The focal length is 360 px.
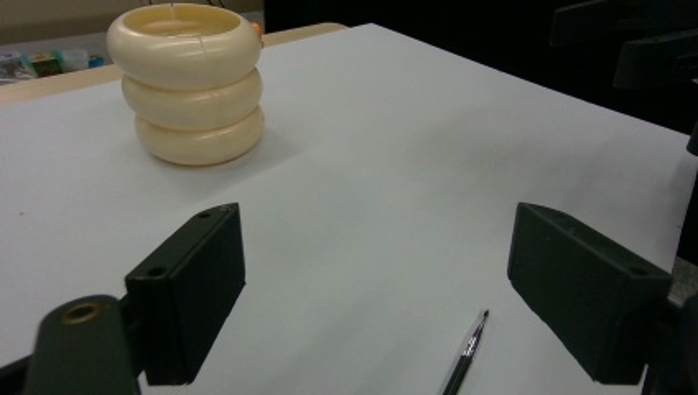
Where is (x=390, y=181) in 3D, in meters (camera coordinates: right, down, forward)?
(0.035, -0.014, 0.305)

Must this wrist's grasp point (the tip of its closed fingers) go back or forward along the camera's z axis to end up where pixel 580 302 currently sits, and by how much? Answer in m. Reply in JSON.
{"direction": "back", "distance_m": 0.037}

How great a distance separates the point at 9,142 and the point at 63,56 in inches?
82.65

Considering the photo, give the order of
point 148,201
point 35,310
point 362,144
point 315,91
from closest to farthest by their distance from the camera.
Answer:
point 35,310
point 148,201
point 362,144
point 315,91

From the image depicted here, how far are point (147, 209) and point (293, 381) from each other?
157 millimetres

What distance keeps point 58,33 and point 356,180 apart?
166.0cm

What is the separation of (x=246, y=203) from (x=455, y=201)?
0.167 meters

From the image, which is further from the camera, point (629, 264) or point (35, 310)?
point (35, 310)

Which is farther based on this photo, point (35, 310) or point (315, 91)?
point (315, 91)

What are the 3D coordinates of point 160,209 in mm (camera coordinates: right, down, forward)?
(-132, 8, 249)

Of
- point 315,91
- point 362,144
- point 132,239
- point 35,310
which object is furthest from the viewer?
point 315,91

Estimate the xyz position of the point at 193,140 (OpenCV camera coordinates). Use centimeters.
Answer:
(-11.7, -4.3, 26.7)

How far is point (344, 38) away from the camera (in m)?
0.570

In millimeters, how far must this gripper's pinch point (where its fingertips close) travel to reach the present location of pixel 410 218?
165

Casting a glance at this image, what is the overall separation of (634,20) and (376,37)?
0.419 m

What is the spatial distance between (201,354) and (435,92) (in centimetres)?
43.2

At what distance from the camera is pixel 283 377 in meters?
0.176

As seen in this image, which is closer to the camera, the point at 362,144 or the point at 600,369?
the point at 600,369

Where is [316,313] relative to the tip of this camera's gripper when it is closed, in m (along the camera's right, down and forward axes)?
(-0.028, 0.059, 0.091)

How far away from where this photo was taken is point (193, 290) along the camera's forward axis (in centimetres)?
7.2

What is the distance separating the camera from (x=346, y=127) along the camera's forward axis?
0.363m

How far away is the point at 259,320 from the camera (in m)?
0.197

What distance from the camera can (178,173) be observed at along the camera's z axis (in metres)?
0.280

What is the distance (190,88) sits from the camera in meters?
0.240

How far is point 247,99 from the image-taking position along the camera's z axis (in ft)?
0.906

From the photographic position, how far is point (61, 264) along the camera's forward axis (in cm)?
20.7

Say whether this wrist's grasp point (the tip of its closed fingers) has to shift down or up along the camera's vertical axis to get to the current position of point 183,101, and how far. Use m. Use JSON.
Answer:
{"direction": "up", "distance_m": 0.074}
